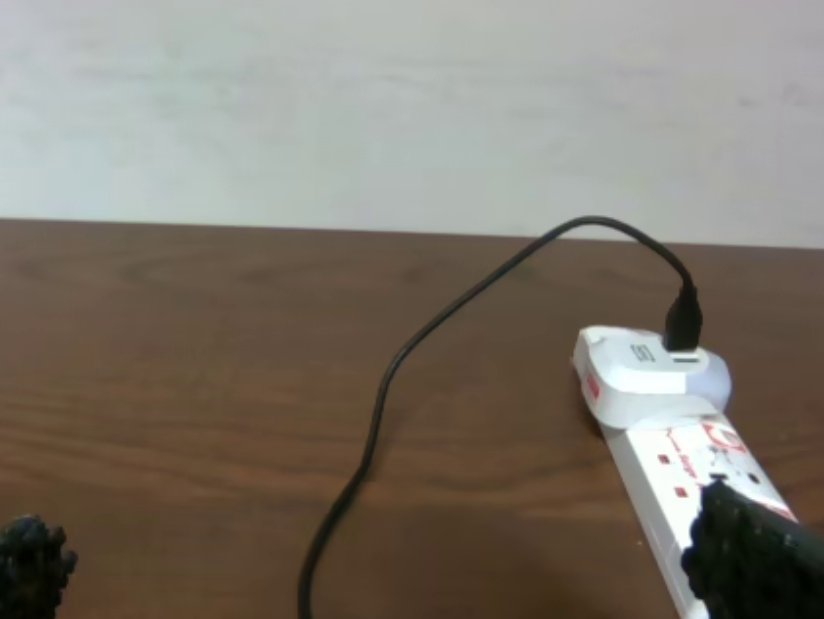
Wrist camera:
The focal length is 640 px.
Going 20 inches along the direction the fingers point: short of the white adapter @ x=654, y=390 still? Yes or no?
No
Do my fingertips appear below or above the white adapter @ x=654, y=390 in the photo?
Below
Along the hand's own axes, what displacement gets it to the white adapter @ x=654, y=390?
Right 6.0 inches, then down 3.6 inches, then forward 8.2 inches
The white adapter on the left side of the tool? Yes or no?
No
